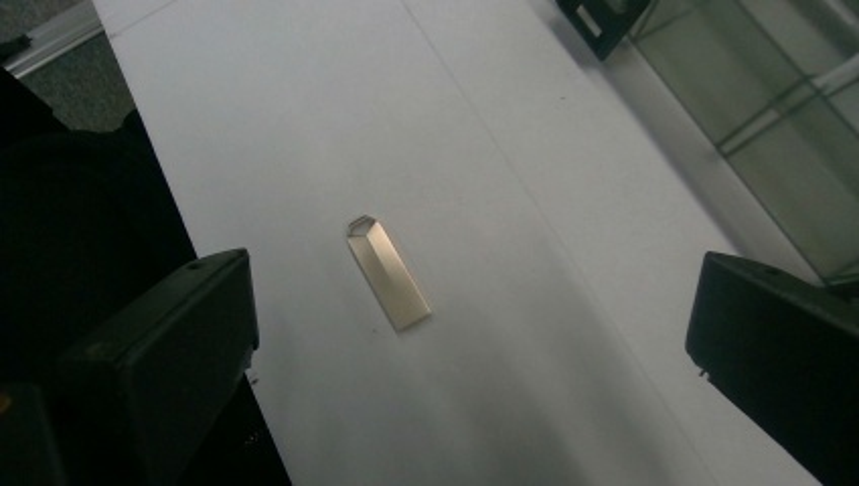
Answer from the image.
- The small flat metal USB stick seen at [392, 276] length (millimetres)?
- It measures roughly 40 millimetres.
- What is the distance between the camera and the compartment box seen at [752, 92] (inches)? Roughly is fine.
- About 4 inches.
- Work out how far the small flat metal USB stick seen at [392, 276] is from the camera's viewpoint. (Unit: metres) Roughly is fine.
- Around 0.14 metres.
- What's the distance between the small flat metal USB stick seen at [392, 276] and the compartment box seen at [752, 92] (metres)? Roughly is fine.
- Looks like 0.11 metres.
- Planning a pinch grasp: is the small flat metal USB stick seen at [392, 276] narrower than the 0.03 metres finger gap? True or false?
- True
